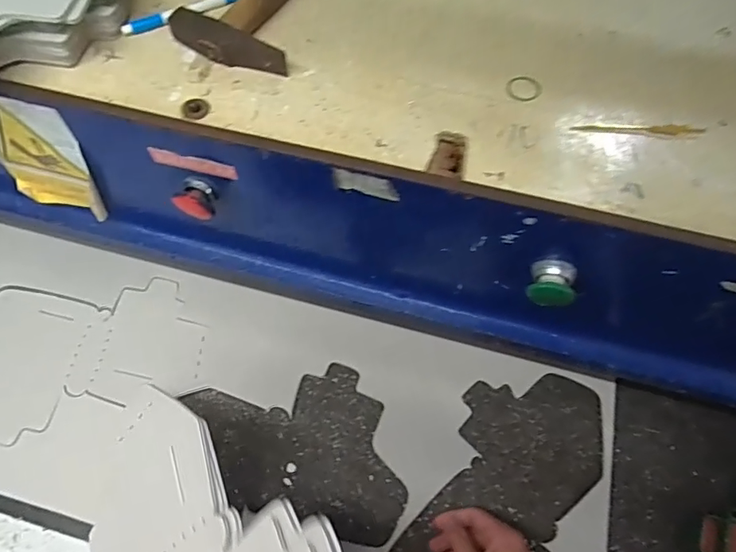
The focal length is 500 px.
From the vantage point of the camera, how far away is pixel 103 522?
46.2 centimetres

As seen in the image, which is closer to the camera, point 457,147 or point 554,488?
point 457,147

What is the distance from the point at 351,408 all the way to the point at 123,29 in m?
0.458

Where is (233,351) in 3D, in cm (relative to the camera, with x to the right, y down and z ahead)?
(-17.0, 9.5, 62.7)

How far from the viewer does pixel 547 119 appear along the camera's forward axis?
0.423m

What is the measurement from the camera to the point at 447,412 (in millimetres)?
589

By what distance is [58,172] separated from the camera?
51.0 cm

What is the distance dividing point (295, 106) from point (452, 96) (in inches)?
5.28

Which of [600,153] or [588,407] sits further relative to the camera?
[588,407]

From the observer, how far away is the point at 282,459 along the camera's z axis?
0.573 m

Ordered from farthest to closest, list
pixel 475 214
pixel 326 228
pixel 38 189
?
1. pixel 38 189
2. pixel 326 228
3. pixel 475 214

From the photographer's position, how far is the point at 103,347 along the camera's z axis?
61.9 cm

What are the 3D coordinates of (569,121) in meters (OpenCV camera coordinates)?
(0.165, -0.127, 0.420)

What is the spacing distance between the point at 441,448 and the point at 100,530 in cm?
35.4

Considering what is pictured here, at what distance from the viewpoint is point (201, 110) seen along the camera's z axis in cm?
41.5

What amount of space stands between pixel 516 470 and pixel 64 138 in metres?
0.579

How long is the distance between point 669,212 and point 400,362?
33.7 centimetres

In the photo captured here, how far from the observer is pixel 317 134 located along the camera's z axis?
0.412 m

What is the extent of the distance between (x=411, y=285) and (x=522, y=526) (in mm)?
292

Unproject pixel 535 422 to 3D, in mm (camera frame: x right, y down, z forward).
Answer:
(197, 173, 599)

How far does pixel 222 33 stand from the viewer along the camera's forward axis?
424mm

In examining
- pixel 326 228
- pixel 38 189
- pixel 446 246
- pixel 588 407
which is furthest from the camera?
pixel 588 407

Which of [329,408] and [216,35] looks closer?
[216,35]
